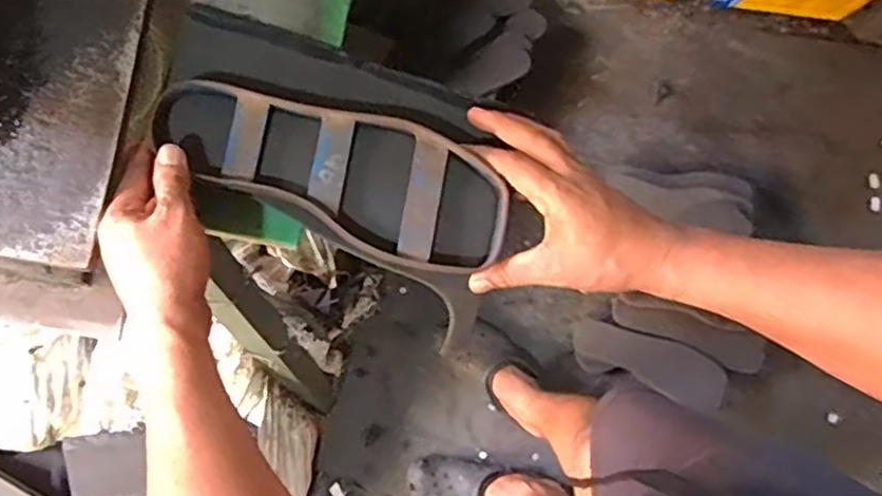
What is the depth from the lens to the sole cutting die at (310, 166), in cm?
50.2
